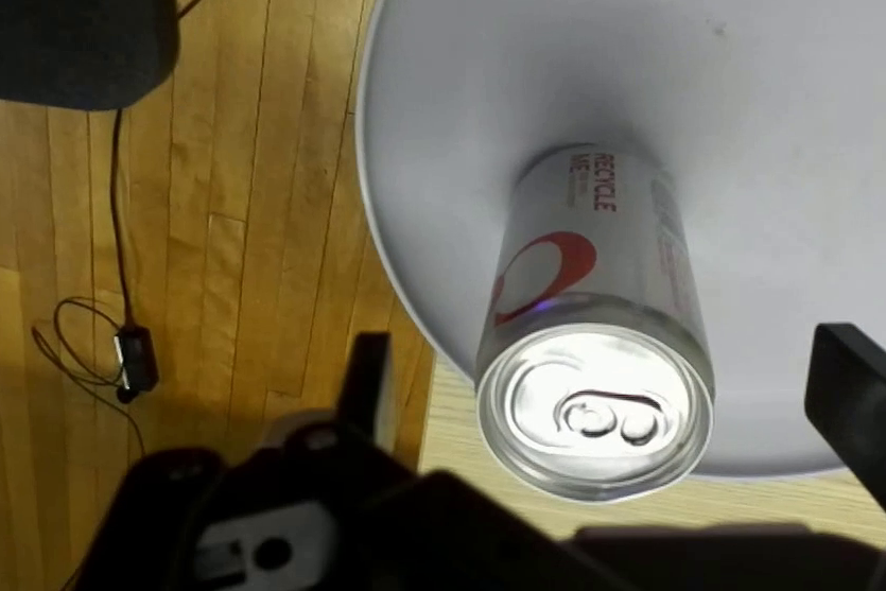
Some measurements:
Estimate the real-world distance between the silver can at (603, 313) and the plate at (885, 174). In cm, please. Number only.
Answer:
13.2
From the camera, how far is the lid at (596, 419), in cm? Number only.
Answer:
18.1
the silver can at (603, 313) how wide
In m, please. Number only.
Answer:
0.055
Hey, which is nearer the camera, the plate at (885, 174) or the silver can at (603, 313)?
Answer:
silver can
